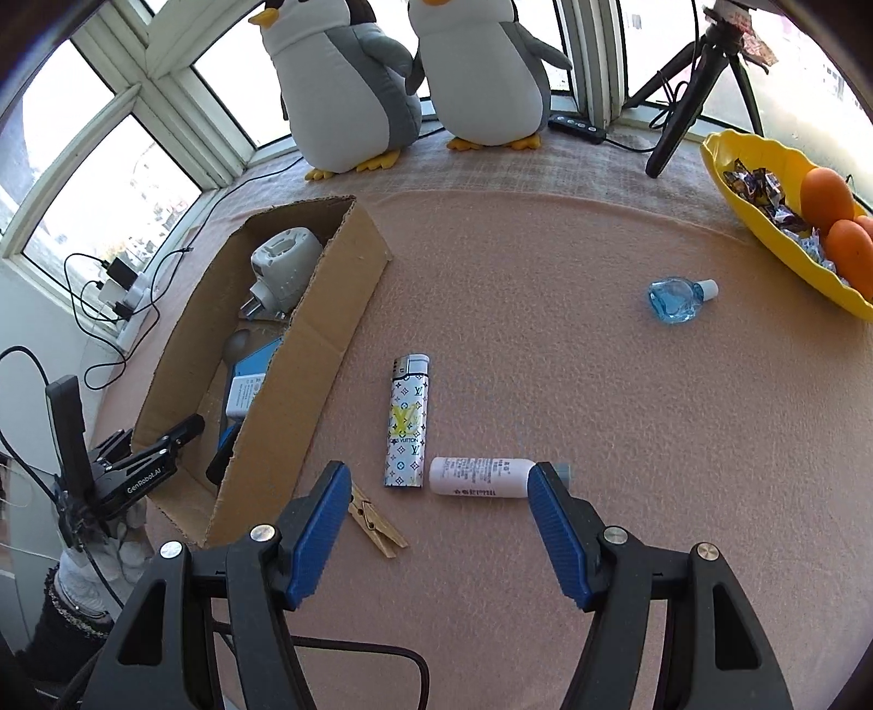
Input: Printed on a clear overhead transparency and flipped over, which side of the lighter at pixel <407, 420> would the small blue bottle at pixel <677, 299> show up on, left or right?
Output: left
Input: Suppose the lighter at pixel <407, 420> stays put and the small blue bottle at pixel <677, 299> is blown toward it. Would the small blue bottle at pixel <677, 299> drift to the right in the photo?
Output: no
